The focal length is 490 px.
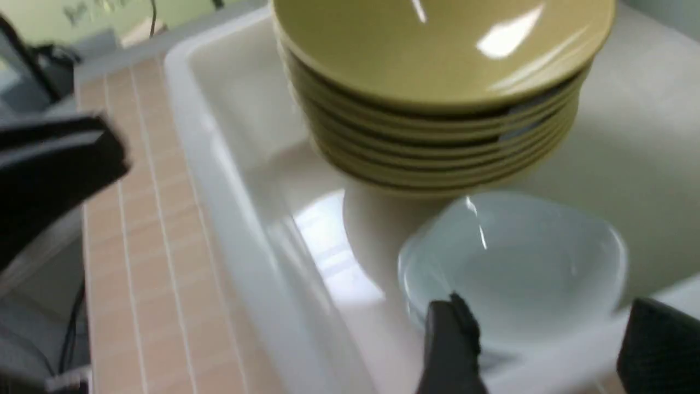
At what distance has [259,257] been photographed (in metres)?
0.30

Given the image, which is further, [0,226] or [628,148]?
[628,148]

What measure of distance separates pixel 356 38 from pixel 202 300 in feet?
0.86

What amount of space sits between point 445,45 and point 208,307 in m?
0.30

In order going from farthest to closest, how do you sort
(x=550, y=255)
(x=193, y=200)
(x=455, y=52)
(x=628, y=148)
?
(x=193, y=200), (x=628, y=148), (x=455, y=52), (x=550, y=255)

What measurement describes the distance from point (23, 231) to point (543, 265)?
29.7 centimetres

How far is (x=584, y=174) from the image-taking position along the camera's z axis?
1.482ft

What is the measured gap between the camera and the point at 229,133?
43.3 cm

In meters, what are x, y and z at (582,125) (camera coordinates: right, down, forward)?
(0.217, -0.079, 0.487)

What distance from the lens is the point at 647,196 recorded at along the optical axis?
1.402 ft

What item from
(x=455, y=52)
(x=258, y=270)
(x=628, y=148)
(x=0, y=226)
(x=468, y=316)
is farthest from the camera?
(x=628, y=148)

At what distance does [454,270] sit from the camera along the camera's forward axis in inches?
13.49

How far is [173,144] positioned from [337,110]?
12.89 inches

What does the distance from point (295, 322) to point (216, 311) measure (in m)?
0.19

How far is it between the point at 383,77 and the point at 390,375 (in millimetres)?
227

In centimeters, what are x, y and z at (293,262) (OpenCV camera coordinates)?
(-4.6, 3.8, 33.8)

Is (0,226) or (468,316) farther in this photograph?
(0,226)

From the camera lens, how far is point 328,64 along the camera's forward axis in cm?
36.7

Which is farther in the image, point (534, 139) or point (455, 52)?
point (455, 52)

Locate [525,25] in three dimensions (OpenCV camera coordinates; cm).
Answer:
(12.4, -13.5, 37.3)

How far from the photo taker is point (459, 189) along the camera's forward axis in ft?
1.19

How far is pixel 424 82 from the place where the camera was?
1.291ft

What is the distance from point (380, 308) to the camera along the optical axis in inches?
15.91
